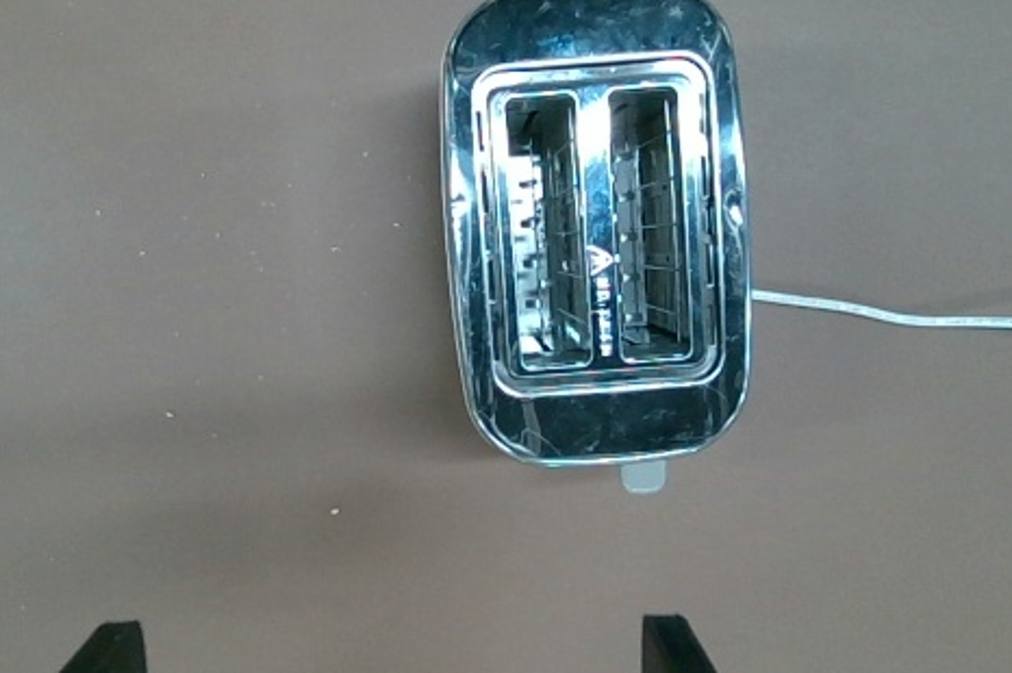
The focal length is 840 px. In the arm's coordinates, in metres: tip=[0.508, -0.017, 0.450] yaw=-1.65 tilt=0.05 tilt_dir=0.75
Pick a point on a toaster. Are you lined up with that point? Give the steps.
Toaster: at (598, 220)
Where the gripper would land: (455, 359)
Error right in the image ≈ 0.078 m
Error up in the image ≈ 0.092 m
Image right, in the arm's axes = (cos(yaw), sin(yaw)) = (cos(-1.65), sin(-1.65)) = (-0.079, -0.997)
Image up, in the arm's axes = (-sin(yaw), cos(yaw)) = (0.997, -0.079)
Move = error right × image right + error up × image up = 0.078 × (-0.079, -0.997) + 0.092 × (0.997, -0.079) = (0.086, -0.085) m
Goal = tip + move = (0.508, -0.017) + (0.086, -0.085) = (0.594, -0.102) m
Distance to move = √(0.086² + (-0.085)²) = 0.121 m
Lined up (within 0.02 m)? 0.121 ≥ 0.02, so no
